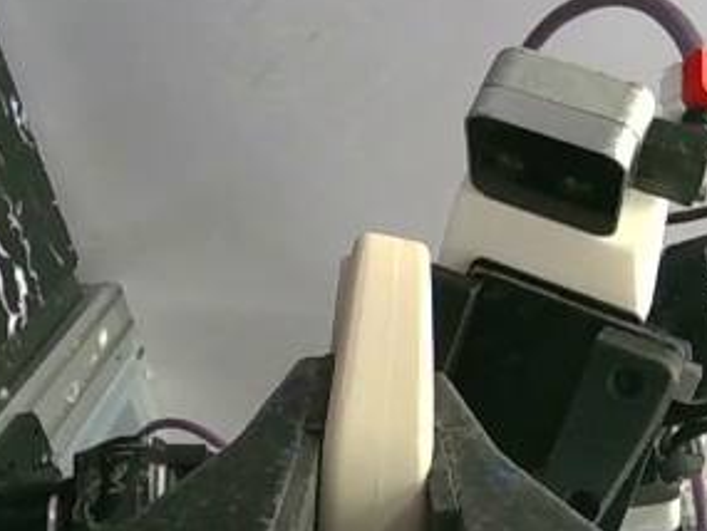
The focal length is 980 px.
**Is the surface at 378,289 nearer than 23 centimeters to the camera or not?**
yes

**How far from the camera would you say the surface at 688,100 is? I need it in cm. Roughly is fine.**
23

**Between the surface at 105,102 and the cream case seen at 373,408, which is nearer the lens?**
cream case seen at 373,408

**i need the depth for the surface at 403,115
I need it in cm. Roughly is fine.**
73

**What's the camera depth reading for the surface at 6,482? I need it in cm. Roughly is fine.**
59

**Estimate the distance that separates the surface at 259,38 and the surface at 688,100. I need it in cm. Roughly is fine.**
53

